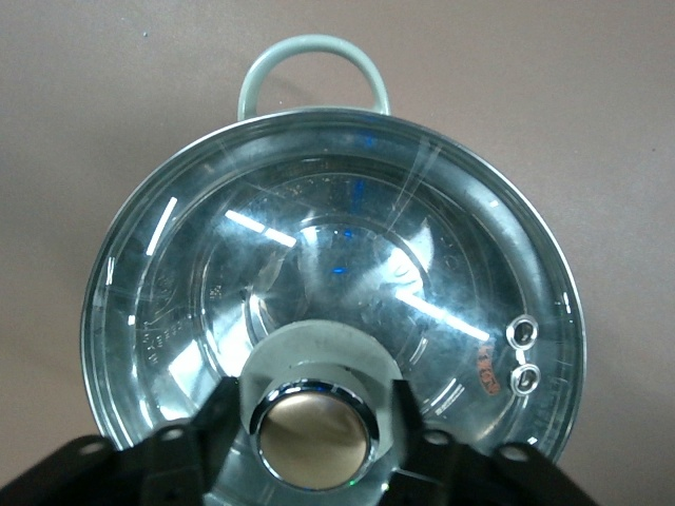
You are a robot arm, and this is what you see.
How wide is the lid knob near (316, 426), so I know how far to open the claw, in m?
0.039
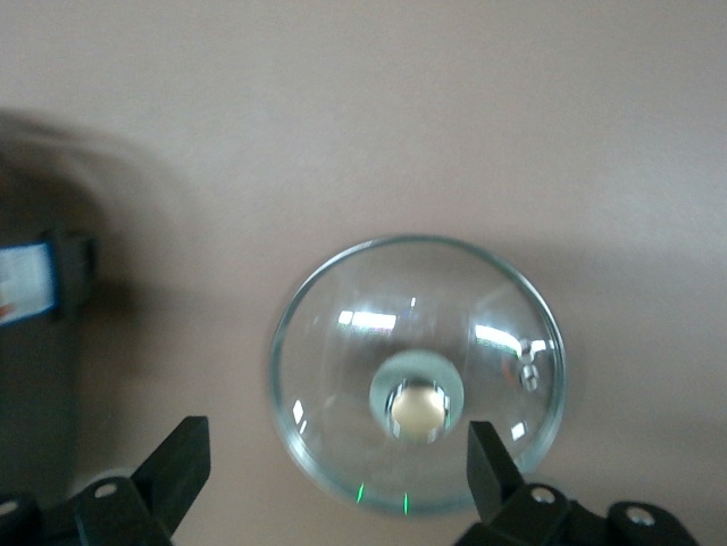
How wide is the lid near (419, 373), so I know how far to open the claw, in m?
0.242
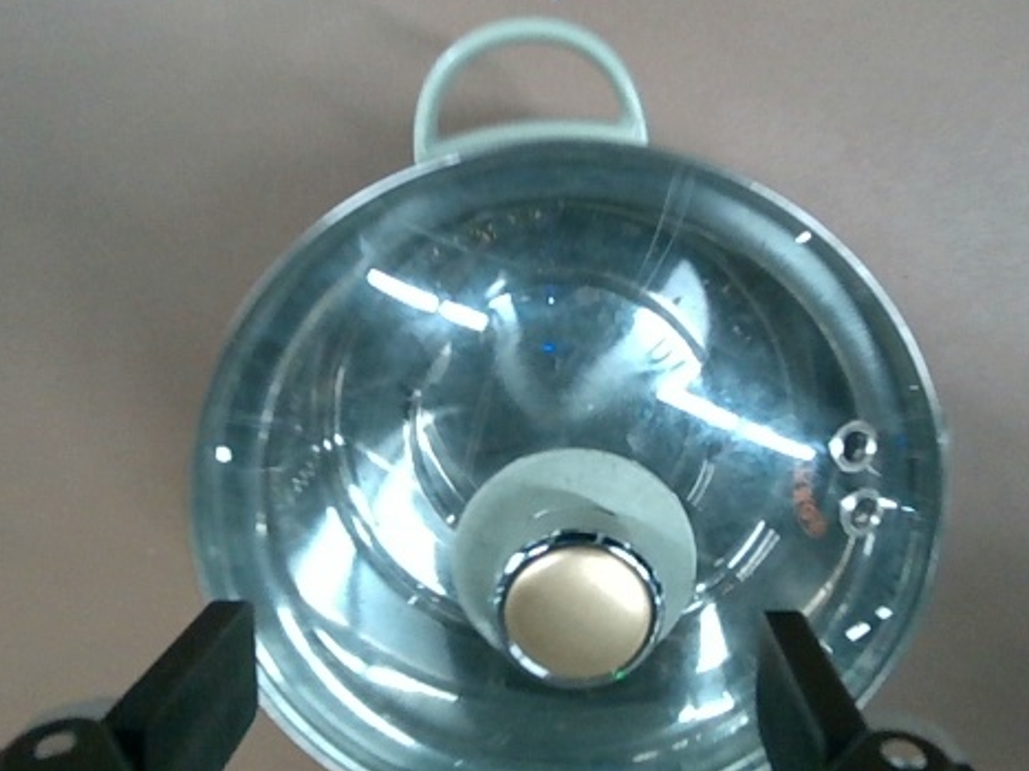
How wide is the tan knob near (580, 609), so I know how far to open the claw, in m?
0.039
